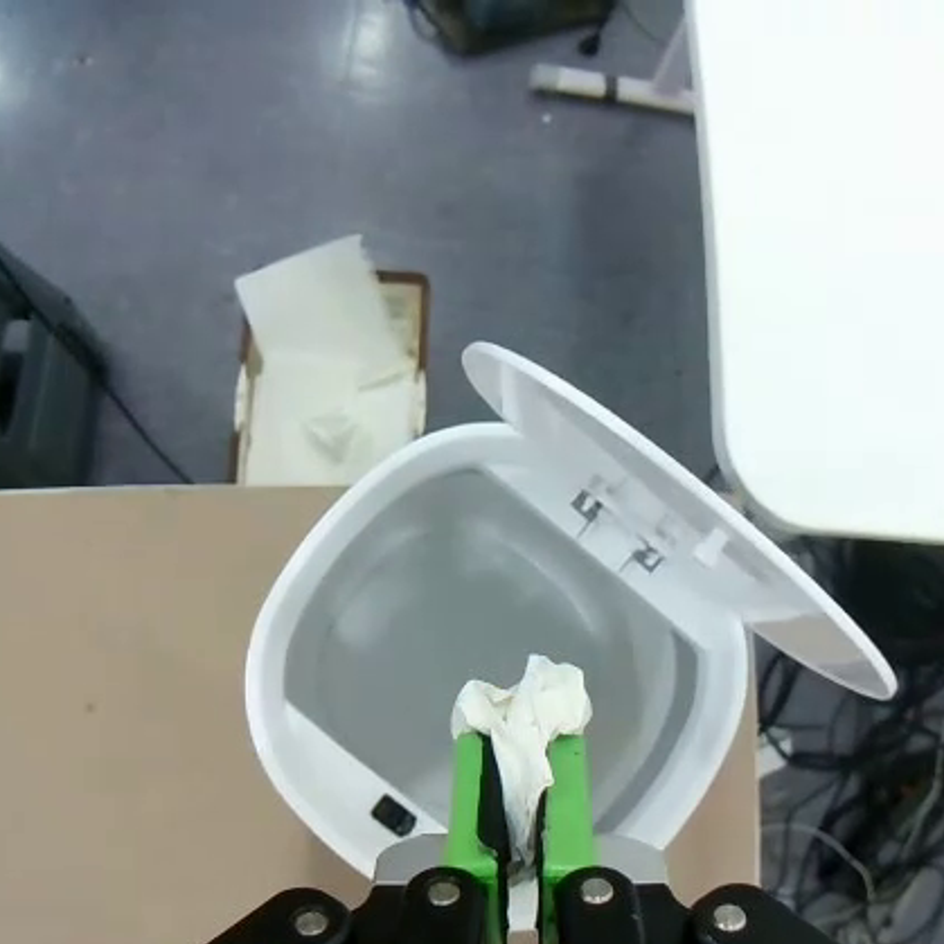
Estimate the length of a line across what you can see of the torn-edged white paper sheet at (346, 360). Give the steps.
Real span ≈ 20.0 cm
Edge pixels: (262, 363), (411, 358)
Span in pixels = √((411 − 262)² + (363 − 358)²) = 149 px
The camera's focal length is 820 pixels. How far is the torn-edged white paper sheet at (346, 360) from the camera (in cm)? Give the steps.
Distance from the camera = focal length × real span ÷ span in pixels = 820 × 20.0 ÷ 149 = 110.1 cm
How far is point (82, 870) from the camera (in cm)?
30.5
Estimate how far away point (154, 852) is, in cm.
31.4
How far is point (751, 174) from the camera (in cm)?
42.3
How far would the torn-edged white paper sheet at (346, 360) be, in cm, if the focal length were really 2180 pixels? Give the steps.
Distance from the camera = focal length × real span ÷ span in pixels = 2180 × 20.0 ÷ 149 = 292.6 cm
